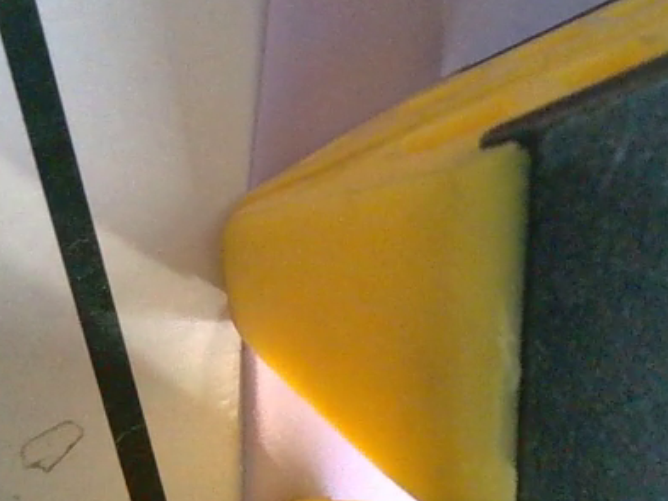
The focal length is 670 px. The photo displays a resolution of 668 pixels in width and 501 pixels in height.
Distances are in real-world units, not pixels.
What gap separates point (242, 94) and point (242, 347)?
0.098 ft

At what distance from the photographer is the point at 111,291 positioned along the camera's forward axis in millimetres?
69

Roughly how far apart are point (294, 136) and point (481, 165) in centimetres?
4.1

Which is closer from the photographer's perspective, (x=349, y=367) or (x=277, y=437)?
(x=349, y=367)

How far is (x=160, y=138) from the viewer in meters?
0.07

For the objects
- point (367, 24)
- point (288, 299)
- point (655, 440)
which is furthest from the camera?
point (367, 24)

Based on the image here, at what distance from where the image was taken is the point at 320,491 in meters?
0.09

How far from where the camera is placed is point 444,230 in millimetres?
48

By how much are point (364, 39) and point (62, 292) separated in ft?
0.16

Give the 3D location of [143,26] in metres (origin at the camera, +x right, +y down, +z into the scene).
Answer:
(-0.019, -0.023, 0.069)

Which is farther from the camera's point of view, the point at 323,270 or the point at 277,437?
the point at 277,437

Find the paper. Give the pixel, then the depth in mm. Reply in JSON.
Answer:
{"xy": [349, 34], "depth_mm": 87}

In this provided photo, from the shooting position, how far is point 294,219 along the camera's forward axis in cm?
6.3

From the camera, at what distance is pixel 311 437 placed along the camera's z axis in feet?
0.29

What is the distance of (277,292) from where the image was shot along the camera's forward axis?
6.9 cm

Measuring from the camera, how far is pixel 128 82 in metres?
0.07

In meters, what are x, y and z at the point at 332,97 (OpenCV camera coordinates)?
(0.000, -0.019, 0.086)
